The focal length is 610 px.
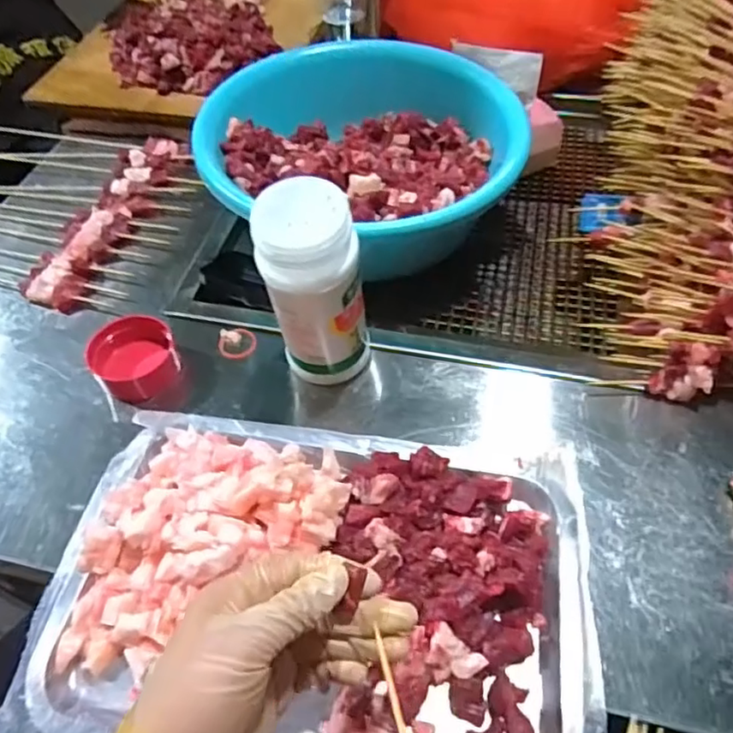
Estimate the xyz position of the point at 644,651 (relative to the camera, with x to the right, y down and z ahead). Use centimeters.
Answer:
(16.1, 16.5, 35.1)

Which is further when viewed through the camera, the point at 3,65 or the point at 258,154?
the point at 3,65

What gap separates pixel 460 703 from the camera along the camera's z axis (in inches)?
13.15

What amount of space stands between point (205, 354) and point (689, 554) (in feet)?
1.241

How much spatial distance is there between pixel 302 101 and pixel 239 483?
43.2 cm

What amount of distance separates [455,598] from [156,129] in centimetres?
59.6

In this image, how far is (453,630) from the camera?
345 millimetres

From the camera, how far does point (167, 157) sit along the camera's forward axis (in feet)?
2.172

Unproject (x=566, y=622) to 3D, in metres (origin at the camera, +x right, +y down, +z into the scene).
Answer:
(0.115, 0.147, 0.348)

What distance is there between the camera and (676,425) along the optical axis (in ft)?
1.460

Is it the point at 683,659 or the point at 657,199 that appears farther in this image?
the point at 657,199

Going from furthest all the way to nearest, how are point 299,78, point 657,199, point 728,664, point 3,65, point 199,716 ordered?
1. point 3,65
2. point 299,78
3. point 657,199
4. point 728,664
5. point 199,716

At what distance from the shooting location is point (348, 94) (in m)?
0.643

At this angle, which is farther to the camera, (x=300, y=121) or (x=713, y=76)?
(x=300, y=121)

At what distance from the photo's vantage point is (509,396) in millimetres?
461

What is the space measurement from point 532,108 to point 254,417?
0.411 meters

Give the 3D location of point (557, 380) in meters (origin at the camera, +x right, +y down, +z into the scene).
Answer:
(0.145, 0.011, 0.458)

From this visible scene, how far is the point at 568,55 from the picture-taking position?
2.234 ft

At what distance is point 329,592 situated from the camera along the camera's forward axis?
26.4 cm

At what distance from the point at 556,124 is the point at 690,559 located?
0.431 metres

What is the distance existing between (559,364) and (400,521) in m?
0.192

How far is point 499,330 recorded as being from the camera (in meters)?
0.659

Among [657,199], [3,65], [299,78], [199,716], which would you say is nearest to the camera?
[199,716]
